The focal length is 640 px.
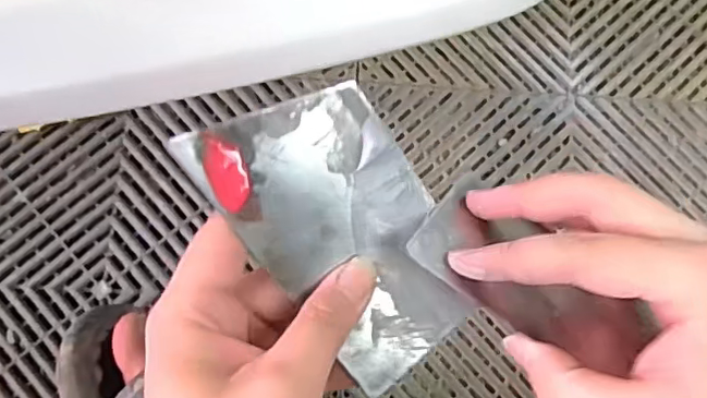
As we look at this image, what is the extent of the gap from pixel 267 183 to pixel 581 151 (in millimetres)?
410

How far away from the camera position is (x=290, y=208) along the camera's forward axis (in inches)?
10.15

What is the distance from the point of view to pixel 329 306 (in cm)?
25.1

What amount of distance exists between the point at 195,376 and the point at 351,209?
0.293 feet

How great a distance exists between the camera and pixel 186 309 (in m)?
0.24

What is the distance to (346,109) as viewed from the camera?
10.17 inches

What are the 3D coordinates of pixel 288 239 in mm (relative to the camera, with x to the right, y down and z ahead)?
(-26, 17, 260)

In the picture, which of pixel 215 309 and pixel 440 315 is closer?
pixel 215 309

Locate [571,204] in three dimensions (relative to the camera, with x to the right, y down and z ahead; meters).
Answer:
(0.092, 0.002, 0.261)

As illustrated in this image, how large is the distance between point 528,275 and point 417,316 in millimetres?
57

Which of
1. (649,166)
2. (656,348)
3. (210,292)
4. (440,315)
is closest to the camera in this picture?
(656,348)

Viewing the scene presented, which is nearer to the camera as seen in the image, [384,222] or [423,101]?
[384,222]

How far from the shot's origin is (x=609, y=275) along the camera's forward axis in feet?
0.74

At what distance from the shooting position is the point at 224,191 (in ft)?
0.81

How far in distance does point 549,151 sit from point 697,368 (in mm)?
391

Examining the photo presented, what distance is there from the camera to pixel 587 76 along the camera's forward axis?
23.46 inches

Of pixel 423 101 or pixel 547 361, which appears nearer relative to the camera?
pixel 547 361

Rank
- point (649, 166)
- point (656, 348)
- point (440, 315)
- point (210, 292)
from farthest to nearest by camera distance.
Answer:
1. point (649, 166)
2. point (440, 315)
3. point (210, 292)
4. point (656, 348)

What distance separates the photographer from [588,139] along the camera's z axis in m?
0.58

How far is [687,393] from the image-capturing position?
209mm

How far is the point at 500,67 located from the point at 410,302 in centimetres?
38.1

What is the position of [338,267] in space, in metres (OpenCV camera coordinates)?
(-0.006, 0.029, 0.265)

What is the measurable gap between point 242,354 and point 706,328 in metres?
0.17
